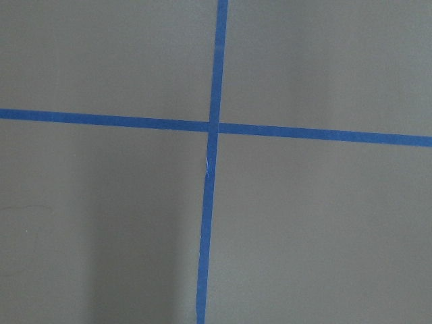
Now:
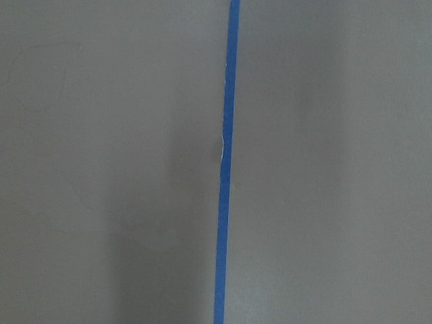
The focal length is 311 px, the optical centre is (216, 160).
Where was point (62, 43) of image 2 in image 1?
[35, 205]
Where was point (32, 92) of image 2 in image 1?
[3, 254]
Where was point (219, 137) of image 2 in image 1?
[193, 305]
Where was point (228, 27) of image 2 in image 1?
[204, 198]
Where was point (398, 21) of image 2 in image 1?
[367, 200]
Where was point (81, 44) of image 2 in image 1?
[55, 208]
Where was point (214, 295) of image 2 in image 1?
out of view
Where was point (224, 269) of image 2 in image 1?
out of view
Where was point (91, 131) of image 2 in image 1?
[64, 295]
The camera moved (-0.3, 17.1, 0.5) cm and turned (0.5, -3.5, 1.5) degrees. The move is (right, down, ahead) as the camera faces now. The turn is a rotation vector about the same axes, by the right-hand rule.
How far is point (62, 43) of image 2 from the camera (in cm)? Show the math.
Same point in image 1: (35, 205)
Lens distortion: small
With the camera's turn undone = (35, 205) rotated by (-0.5, 3.5, -1.5) degrees = (61, 211)
Parallax in y = 211 − 43 = 168 px
Pixels from centre = 211 − 160 = 51 px
Depth = (focal length × move down − pixels from centre × move ahead) / parallax = (311 × 17.1 − 51 × 0.5) / 168 = (5318.1 − 25.5) / 168 = 5292.6 / 168 = 31.5 cm
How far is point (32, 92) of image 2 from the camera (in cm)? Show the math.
Same point in image 1: (3, 254)
Lens distortion: small
With the camera's turn undone = (3, 254) rotated by (-0.5, 3.5, -1.5) degrees = (32, 258)
Parallax in y = 258 − 92 = 166 px
Pixels from centre = 258 − 160 = 98 px
Depth = (focal length × move down − pixels from centre × move ahead) / parallax = (311 × 17.1 − 98 × 0.5) / 166 = (5318.1 − 49) / 166 = 5269.1 / 166 = 31.7 cm
